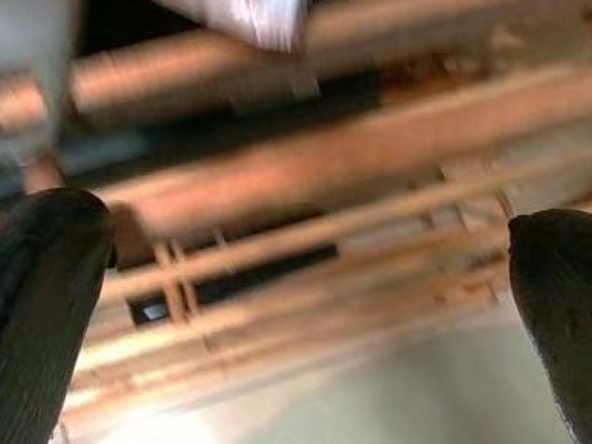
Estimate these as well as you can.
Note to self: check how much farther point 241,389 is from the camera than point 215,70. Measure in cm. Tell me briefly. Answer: Roughly 60.0 cm.
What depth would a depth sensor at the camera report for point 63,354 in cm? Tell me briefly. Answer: 8.2 cm, roughly.
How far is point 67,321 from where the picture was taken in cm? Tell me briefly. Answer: Roughly 8.2 cm from the viewpoint.
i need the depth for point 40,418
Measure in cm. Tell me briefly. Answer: Approximately 7.4 cm.
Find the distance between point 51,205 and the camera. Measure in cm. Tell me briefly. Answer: Close to 8.5 cm.
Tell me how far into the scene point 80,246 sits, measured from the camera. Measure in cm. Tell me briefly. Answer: Its depth is about 8.6 cm.
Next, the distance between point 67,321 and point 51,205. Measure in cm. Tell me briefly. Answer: 1.7 cm
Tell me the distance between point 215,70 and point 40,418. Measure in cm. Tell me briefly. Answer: Somewhere around 6.4 cm.
